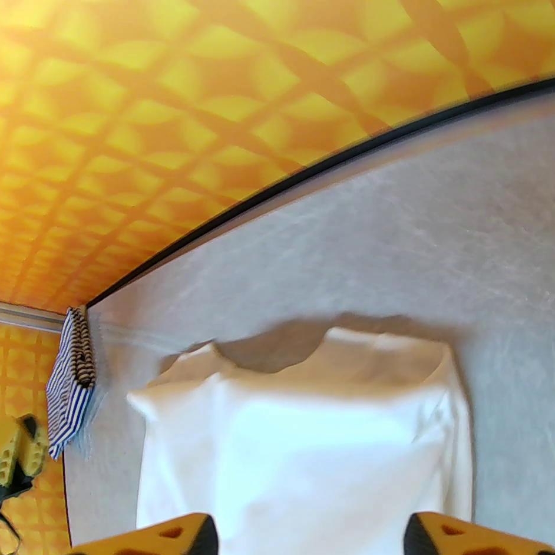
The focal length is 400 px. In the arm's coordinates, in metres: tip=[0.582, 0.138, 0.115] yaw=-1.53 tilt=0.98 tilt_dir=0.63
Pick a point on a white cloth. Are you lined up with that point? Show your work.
White cloth: pixel (297, 447)
Going straight down, the gripper lands at: (444, 473)
Offset right in the image ~ -0.089 m
Offset up in the image ~ 0.015 m
Image right, in the arm's axes = (cos(yaw), sin(yaw)) = (cos(-1.53), sin(-1.53)) = (0.041, -0.999)
Image up, in the arm's axes = (-sin(yaw), cos(yaw)) = (0.999, 0.041)
Move = offset right * image right + offset up * image up = -0.089 * (0.041, -0.999) + 0.015 * (0.999, 0.041) = (0.011, 0.090) m
New position = tip + move = (0.582, 0.138) + (0.011, 0.090) = (0.593, 0.228) m
Length of the move = sqrt(0.011**2 + 0.090**2) = 0.091 m
Lined up (within 0.02 m)? 0.091 >= 0.02, so no
